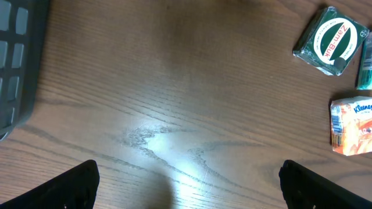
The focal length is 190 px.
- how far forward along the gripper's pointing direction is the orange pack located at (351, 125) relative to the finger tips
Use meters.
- I'd say 0.135 meters.
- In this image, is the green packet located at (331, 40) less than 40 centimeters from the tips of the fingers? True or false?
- true
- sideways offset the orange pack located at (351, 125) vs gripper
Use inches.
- 8.4 inches right, more or less.
